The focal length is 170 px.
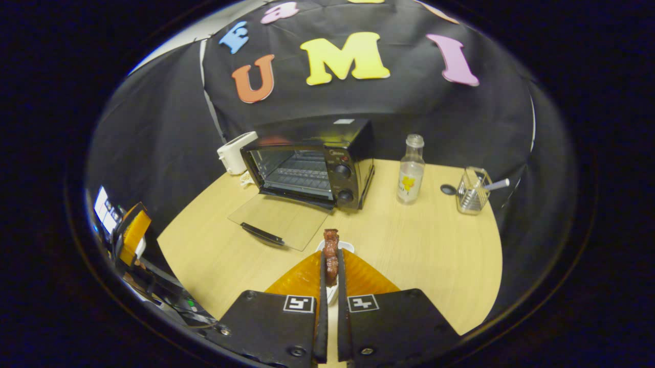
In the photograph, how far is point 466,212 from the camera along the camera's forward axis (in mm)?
305

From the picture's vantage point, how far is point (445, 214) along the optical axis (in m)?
0.333

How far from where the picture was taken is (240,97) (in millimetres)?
695

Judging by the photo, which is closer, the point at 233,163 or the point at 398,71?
the point at 398,71

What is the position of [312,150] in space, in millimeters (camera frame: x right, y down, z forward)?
(-33, -88, 334)

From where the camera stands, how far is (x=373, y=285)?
0.081 metres

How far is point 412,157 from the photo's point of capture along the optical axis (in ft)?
1.066

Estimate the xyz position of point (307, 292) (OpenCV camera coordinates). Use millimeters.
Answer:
(-12, 69, 76)

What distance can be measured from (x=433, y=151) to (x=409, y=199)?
34.2cm

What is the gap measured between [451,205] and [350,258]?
38.9 centimetres

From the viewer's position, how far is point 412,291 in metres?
0.062

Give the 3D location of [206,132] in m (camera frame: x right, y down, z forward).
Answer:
(-0.751, -0.389, 0.749)

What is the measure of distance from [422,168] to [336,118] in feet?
1.503

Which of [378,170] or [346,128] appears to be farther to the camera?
[378,170]

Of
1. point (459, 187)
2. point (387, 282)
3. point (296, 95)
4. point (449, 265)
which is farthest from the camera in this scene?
point (296, 95)

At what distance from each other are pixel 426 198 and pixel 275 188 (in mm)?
451

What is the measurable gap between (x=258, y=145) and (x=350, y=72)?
47.4 cm

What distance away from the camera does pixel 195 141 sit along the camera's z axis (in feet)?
2.336

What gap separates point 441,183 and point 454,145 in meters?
0.238

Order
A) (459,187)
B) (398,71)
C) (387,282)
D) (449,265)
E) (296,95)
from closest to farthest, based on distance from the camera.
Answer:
(387,282) < (449,265) < (459,187) < (398,71) < (296,95)

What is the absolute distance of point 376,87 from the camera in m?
0.490

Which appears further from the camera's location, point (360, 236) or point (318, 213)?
point (318, 213)

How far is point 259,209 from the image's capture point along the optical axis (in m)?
0.481
